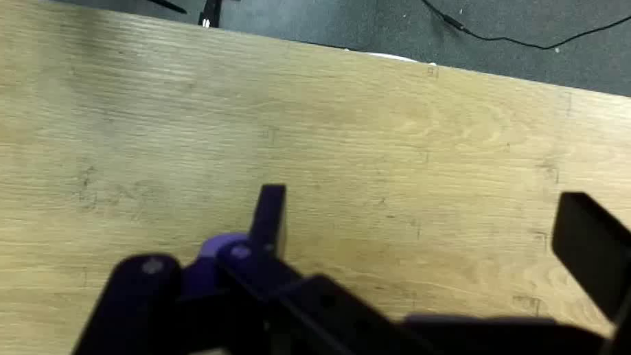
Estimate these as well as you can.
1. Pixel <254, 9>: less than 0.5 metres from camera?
nope
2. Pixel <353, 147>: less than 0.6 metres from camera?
yep
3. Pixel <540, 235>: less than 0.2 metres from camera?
nope
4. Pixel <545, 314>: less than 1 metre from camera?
yep
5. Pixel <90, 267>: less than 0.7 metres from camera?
yep
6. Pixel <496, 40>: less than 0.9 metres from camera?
nope
